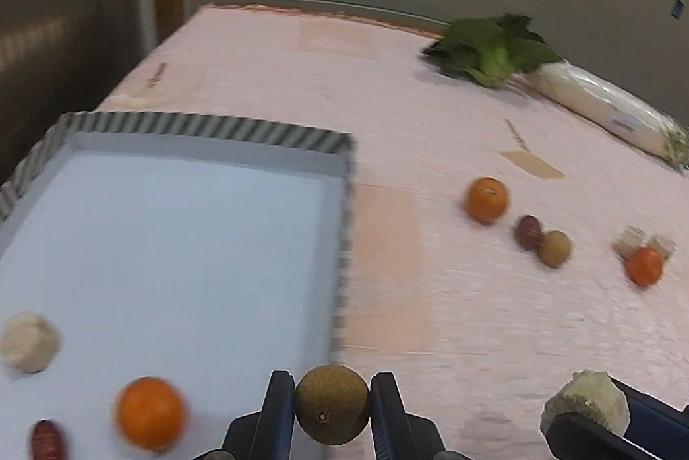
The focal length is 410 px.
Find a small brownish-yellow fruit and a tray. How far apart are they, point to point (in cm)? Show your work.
Small brownish-yellow fruit: pixel (333, 393), depth ≈ 11.1 cm
Tray: pixel (179, 247), depth ≈ 23.0 cm
Gap in the image plane ≈ 10.6 cm
Depth gap = 23.0 - 11.1 = 11.9 cm
Distance = sqrt(gap in the image plane^2 + depth gap^2) = sqrt(10.6^2 + 11.9^2) = 15.9 cm
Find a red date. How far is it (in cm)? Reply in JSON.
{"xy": [47, 437], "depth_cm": 14.0}
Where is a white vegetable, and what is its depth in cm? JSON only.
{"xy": [571, 86], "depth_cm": 43.1}
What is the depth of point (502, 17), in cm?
38.2
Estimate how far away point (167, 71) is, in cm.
36.9
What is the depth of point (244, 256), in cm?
23.3
